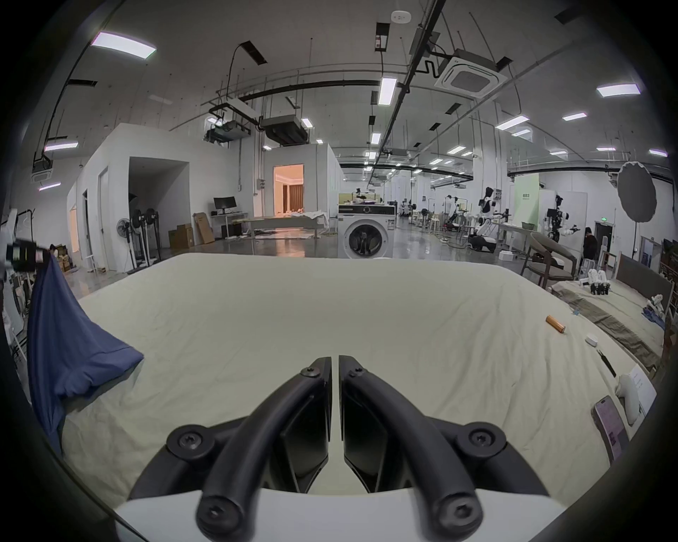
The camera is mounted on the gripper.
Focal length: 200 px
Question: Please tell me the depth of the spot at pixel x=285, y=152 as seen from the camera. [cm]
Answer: 616.1 centimeters from the camera.

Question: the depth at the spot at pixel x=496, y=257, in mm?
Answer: It's about 3621 millimeters away.

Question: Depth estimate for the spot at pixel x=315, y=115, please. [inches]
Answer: It's about 284.5 inches away.

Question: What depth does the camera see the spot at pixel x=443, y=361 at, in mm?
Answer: Maybe 310 millimeters.

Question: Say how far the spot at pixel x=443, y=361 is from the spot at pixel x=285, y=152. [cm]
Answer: approx 762.0 centimeters

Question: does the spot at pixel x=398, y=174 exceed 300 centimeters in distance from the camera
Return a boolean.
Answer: true

